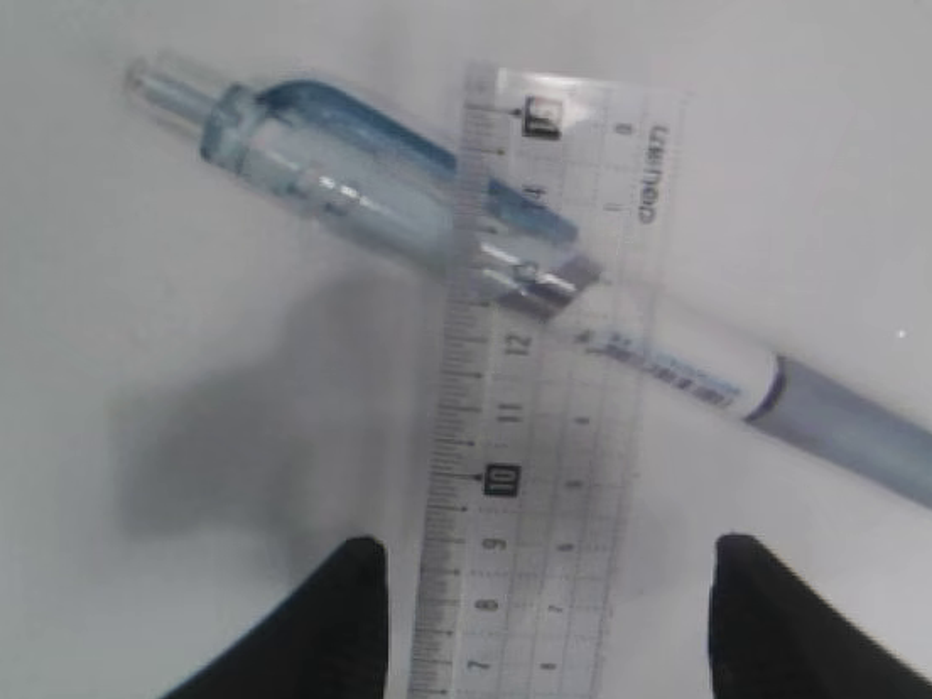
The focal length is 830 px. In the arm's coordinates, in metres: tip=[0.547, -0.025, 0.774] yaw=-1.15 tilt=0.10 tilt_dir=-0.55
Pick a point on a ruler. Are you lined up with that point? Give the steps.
Ruler: at (544, 439)
Where the gripper would land: (545, 558)
Gap right in the picture ≈ 0.000 m
Gap up in the picture ≈ 0.020 m
Picture right, in the arm's axes = (cos(yaw), sin(yaw)) = (cos(-1.15), sin(-1.15)) = (0.408, -0.913)
Picture up, in the arm's axes = (-sin(yaw), cos(yaw)) = (0.913, 0.408)
Move = gap right × picture right + gap up × picture up = 0.000 × (0.408, -0.913) + 0.020 × (0.913, 0.408) = (0.018, 0.008) m
New position = tip + move = (0.547, -0.025) + (0.018, 0.008) = (0.565, -0.017) m
Length of the move = √(0.018² + 0.008²) = 0.01970 m
Lined up (within 0.02 m)? 0.01970 < 0.02, so yes
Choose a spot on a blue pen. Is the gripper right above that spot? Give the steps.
Blue pen: at (569, 304)
Where the gripper would land: (545, 558)
Gap right in the picture ≈ 0.003 m
Gap up in the picture ≈ 0.040 m
Picture right, in the arm's axes = (cos(yaw), sin(yaw)) = (cos(-1.15), sin(-1.15)) = (0.408, -0.913)
Picture up, in the arm's axes = (-sin(yaw), cos(yaw)) = (0.913, 0.408)
Move = gap right × picture right + gap up × picture up = 0.003 × (0.408, -0.913) + 0.040 × (0.913, 0.408) = (0.038, 0.014) m
New position = tip + move = (0.547, -0.025) + (0.038, 0.014) = (0.585, -0.011) m
Length of the move = √(0.038² + 0.014²) = 0.040 m
Lined up (within 0.02 m)? 0.040 ≥ 0.02, so no
